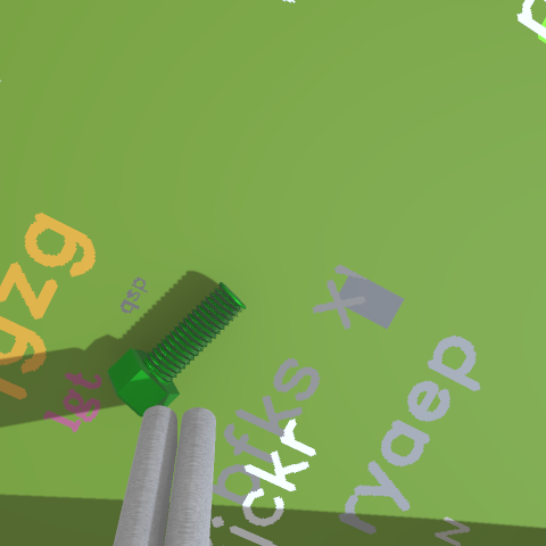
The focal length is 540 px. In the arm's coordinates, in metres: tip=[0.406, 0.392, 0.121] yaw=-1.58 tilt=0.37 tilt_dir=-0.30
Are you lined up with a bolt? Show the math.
Bolt: pixel (171, 356)
Where the gripper would land: (178, 392)
Offset right in the image: about -0.003 m
Offset up in the image: about 0.013 m
Image right, in the arm's axes = (cos(yaw), sin(yaw)) = (cos(-1.58), sin(-1.58)) = (-0.009, -1.000)
Image up, in the arm's axes = (-sin(yaw), cos(yaw)) = (1.000, -0.009)
Move = offset right * image right + offset up * image up = -0.003 * (-0.009, -1.000) + 0.013 * (1.000, -0.009) = (0.013, 0.003) m
New position = tip + move = (0.406, 0.392) + (0.013, 0.003) = (0.419, 0.395) m
Distance to move = sqrt(0.013^2 + 0.003^2) = 0.013 m
Lined up (within 0.02 m)? 0.013 < 0.02, so yes
